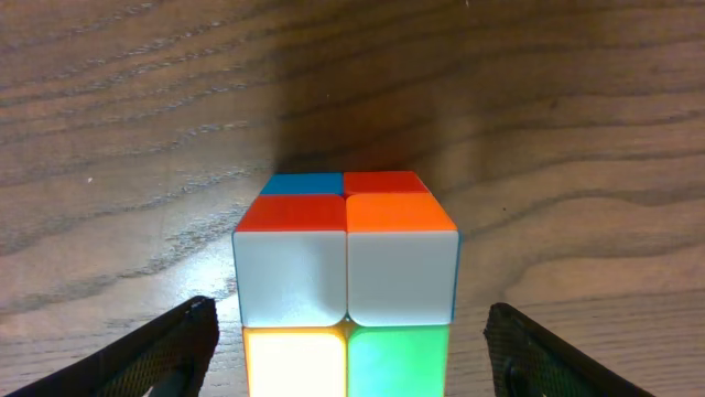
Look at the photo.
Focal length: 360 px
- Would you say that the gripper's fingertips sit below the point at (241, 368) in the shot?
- no
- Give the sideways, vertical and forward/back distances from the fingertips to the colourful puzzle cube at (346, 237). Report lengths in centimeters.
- left: 0.0 centimetres, then up: 3.1 centimetres, then back: 0.6 centimetres
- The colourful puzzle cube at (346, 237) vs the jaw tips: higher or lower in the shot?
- higher
